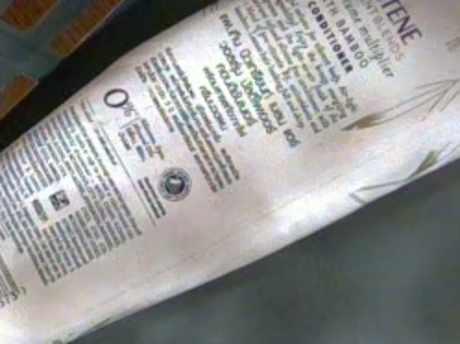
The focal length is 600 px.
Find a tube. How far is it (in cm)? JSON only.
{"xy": [436, 30], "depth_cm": 12.3}
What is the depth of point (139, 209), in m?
0.140
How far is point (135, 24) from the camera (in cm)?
17.7
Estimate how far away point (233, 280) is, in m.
0.186
